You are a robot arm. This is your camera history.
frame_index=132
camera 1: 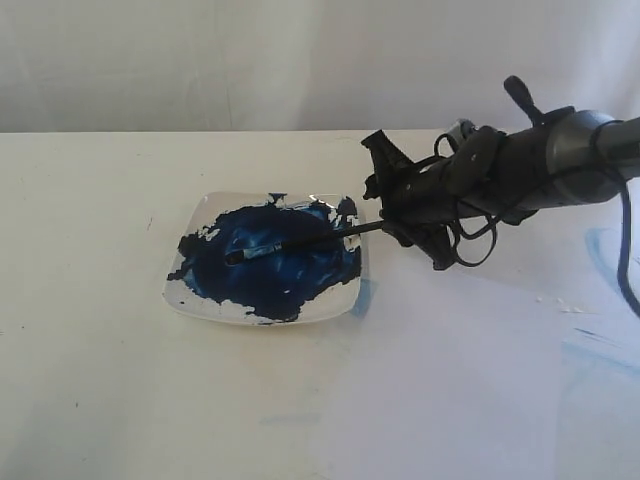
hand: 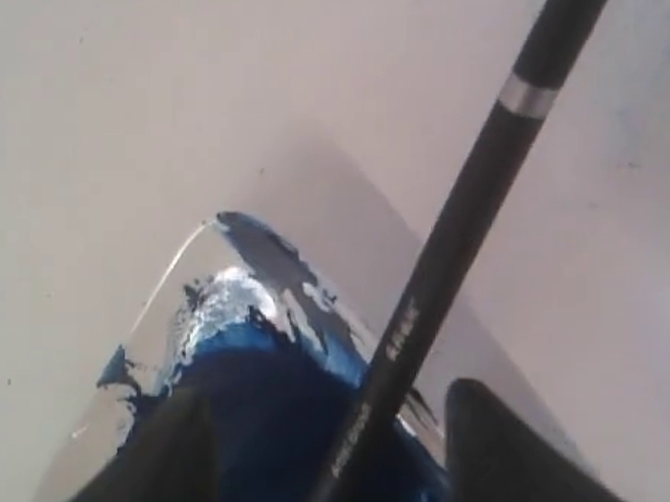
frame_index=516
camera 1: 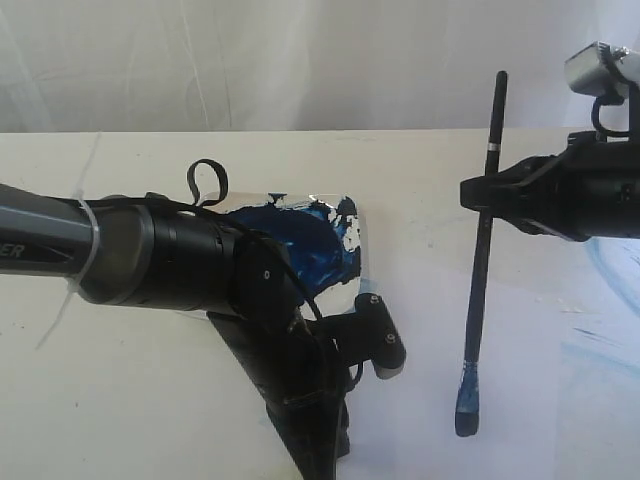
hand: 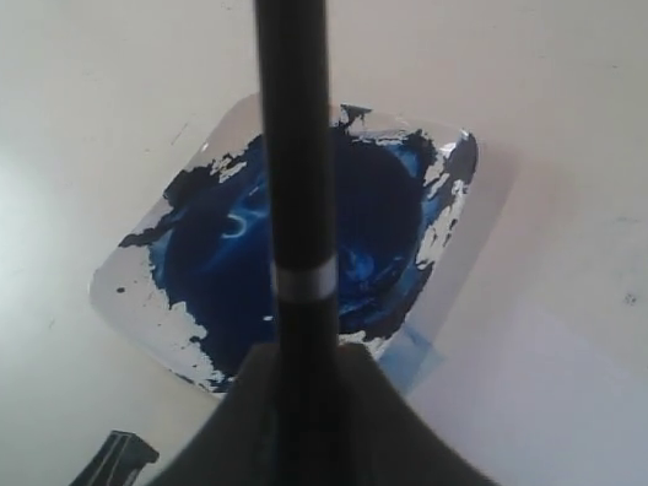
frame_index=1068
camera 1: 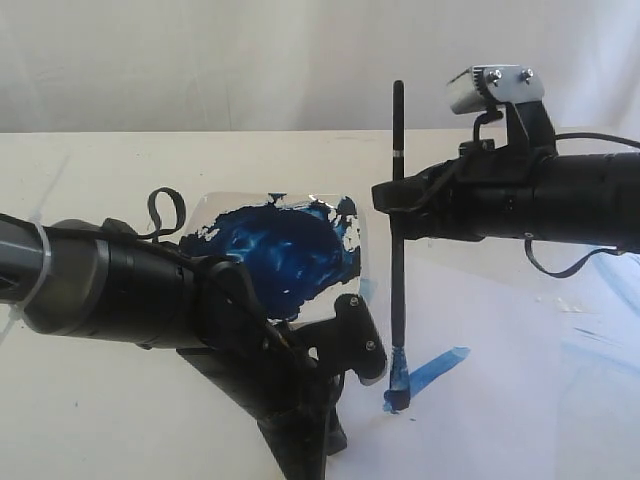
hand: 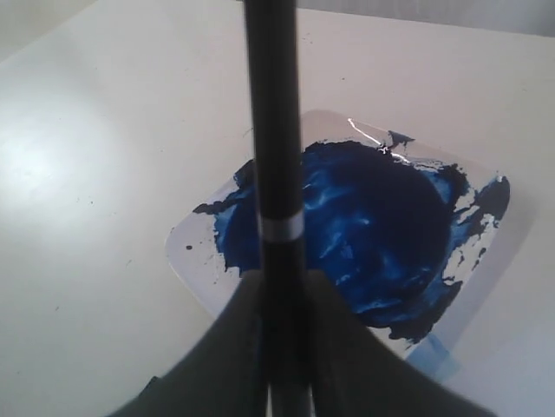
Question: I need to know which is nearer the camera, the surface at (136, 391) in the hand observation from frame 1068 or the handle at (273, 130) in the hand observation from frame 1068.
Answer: The handle at (273, 130) in the hand observation from frame 1068

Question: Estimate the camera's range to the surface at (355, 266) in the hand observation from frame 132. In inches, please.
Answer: 8.4 inches

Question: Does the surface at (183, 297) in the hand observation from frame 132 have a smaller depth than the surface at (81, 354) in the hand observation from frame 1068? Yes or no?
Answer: Yes

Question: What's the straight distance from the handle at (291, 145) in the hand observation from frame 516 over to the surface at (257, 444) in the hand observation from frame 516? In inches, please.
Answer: 1.6 inches

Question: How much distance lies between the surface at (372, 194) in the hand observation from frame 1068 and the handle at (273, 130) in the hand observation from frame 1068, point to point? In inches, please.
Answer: 12.7 inches

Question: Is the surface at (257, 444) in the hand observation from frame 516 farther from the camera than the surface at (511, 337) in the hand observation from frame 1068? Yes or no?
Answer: No

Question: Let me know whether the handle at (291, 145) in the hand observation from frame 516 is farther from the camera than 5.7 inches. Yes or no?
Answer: No

